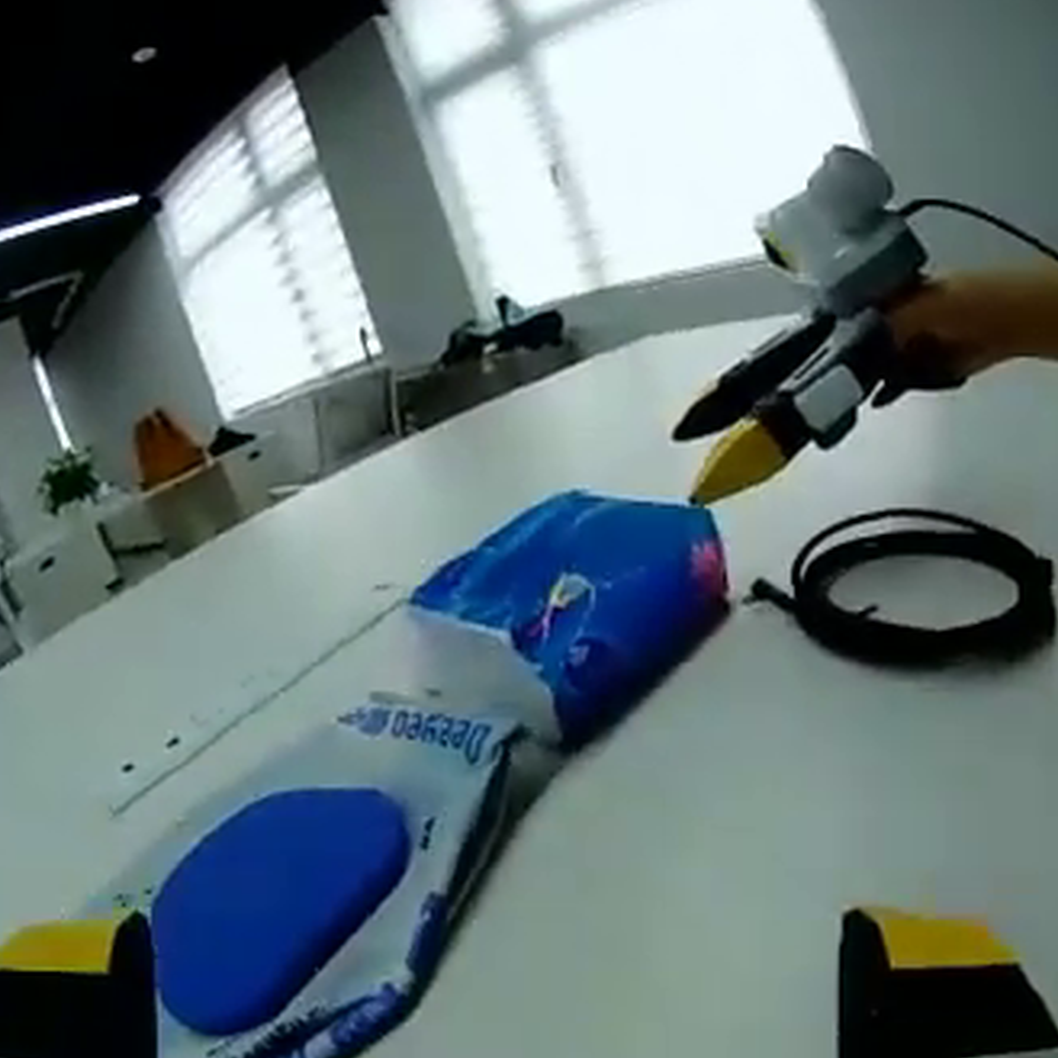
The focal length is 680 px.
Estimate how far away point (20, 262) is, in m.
3.473
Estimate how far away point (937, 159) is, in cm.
148.8
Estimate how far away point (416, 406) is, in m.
2.602
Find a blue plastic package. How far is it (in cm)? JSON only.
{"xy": [599, 590], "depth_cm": 29.1}
